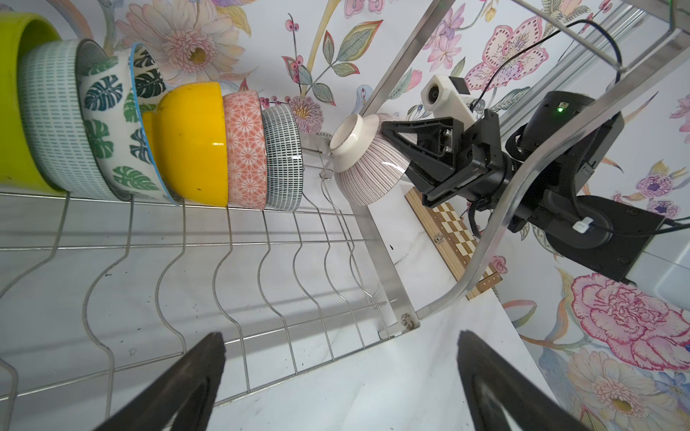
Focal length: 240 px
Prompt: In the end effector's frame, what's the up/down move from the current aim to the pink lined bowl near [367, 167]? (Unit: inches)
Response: Up 0.4 in.

